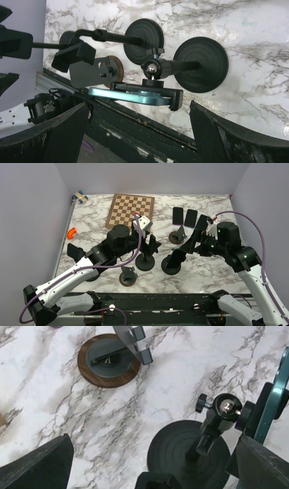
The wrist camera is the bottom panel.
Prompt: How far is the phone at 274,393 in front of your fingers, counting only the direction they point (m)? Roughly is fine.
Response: Approx. 0.08 m.

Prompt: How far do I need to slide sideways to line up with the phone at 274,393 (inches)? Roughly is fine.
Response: Right 3 in.

